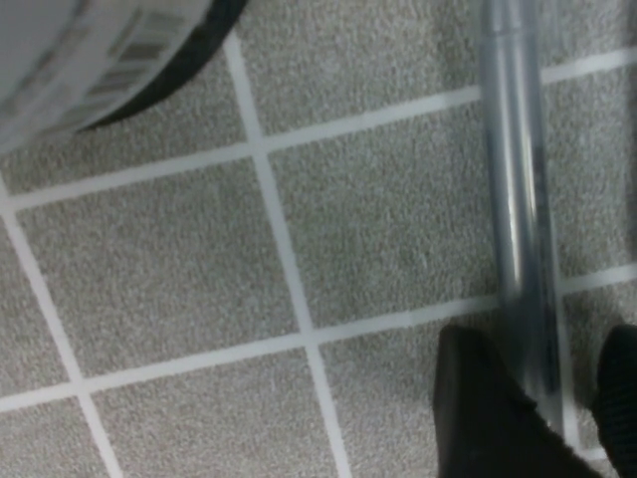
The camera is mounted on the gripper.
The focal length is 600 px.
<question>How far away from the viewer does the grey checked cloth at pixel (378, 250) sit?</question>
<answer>That's 113 mm.</answer>
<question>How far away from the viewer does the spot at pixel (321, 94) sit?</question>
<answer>That's 105 mm.</answer>
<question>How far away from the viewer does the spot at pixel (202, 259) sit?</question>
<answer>That's 114 mm.</answer>
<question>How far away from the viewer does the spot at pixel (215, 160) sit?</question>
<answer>That's 109 mm.</answer>
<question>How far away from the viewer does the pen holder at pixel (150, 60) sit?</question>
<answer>That's 68 mm.</answer>
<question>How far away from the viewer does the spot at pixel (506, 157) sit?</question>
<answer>That's 105 mm.</answer>
